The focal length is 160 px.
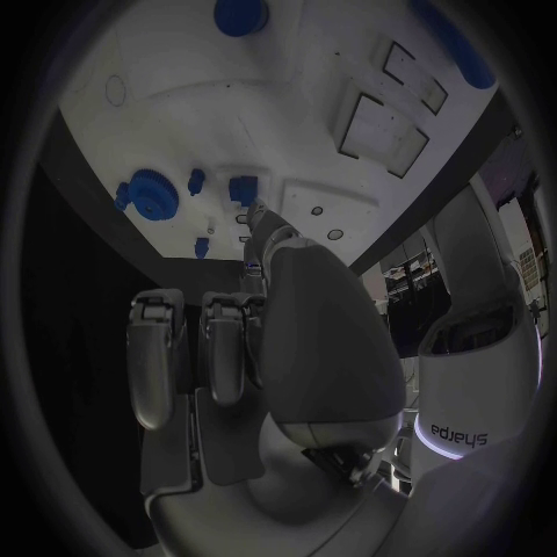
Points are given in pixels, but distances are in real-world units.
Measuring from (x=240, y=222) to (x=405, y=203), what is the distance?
0.211 meters

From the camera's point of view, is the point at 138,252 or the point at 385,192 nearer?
the point at 385,192

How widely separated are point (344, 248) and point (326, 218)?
0.257 feet

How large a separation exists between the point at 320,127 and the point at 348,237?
0.141 m

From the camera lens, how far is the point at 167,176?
0.129 meters

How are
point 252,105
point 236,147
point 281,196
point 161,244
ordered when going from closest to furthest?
point 252,105
point 236,147
point 281,196
point 161,244

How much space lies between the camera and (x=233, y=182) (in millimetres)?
135

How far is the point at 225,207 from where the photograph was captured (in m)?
0.167

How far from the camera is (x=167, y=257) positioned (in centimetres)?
27.5

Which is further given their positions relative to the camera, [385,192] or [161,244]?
[161,244]

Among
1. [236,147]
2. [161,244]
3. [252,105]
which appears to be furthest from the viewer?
[161,244]

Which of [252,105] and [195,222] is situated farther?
[195,222]

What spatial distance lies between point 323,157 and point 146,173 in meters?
0.175

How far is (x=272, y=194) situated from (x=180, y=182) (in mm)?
100

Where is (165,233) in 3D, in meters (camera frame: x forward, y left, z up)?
(0.211, 0.174, 0.056)

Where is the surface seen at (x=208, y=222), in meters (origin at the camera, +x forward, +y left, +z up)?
(0.195, 0.088, 0.060)

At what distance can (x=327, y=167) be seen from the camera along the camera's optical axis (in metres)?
0.128

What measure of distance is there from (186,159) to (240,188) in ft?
0.194

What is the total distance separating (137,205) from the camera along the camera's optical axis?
131 mm

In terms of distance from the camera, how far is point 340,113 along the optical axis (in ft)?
0.276

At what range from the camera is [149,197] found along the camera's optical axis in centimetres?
12.7

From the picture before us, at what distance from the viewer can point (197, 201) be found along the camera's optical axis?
16.3 centimetres

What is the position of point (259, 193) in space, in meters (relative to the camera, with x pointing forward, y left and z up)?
(0.154, 0.015, 0.070)
